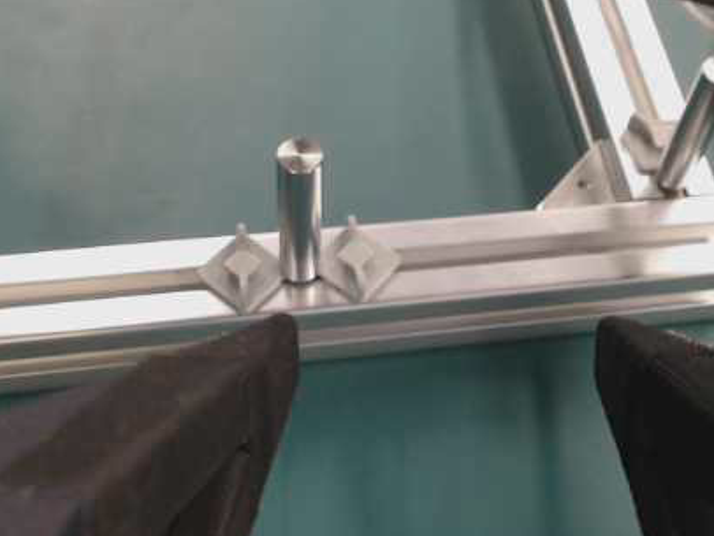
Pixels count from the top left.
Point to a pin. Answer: [296, 204]
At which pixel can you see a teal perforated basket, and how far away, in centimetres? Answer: not in view
